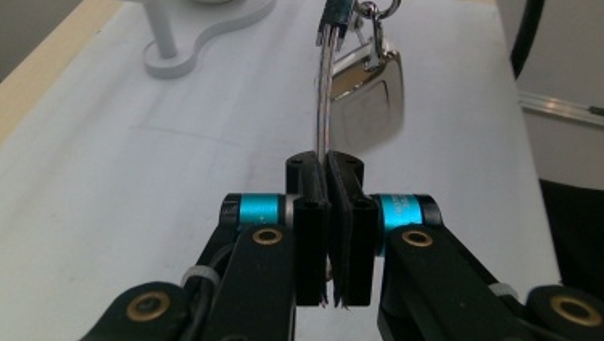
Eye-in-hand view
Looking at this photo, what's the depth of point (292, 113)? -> 14.3 inches
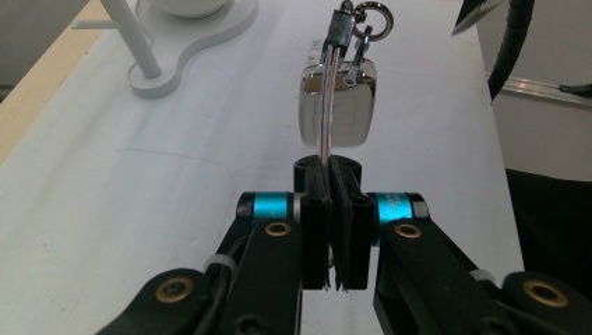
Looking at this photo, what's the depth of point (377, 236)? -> 2.9 inches
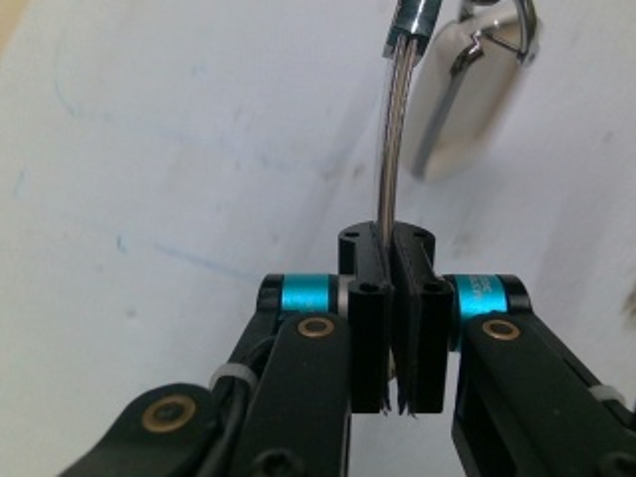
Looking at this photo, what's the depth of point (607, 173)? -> 6.8 inches
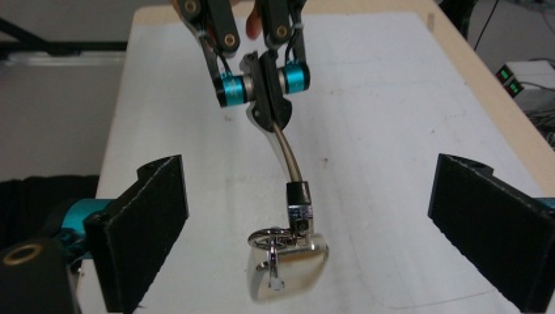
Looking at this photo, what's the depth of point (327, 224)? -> 11.8 inches
